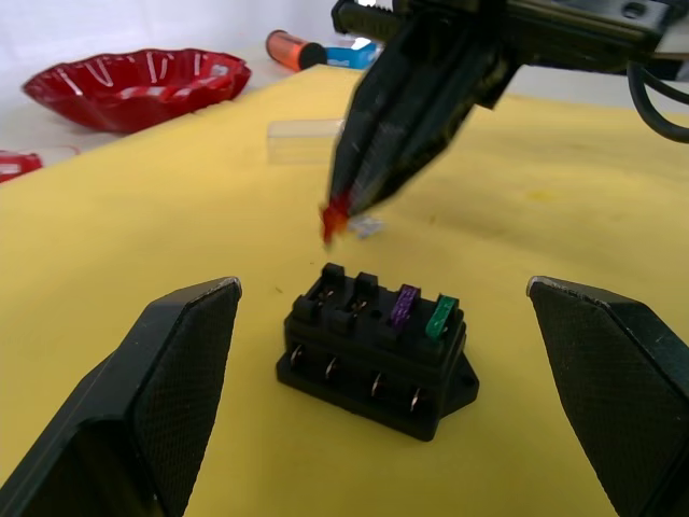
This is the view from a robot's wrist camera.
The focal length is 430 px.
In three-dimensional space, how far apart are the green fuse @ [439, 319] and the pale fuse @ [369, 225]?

Roughly 12.6 cm in a straight line.

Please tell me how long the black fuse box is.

I make the black fuse box about 7.6 cm.

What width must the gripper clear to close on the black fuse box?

About 5.0 cm, judging by the image.

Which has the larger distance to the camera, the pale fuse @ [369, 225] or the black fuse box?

the pale fuse

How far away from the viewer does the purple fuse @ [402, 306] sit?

15.2 cm from the camera.

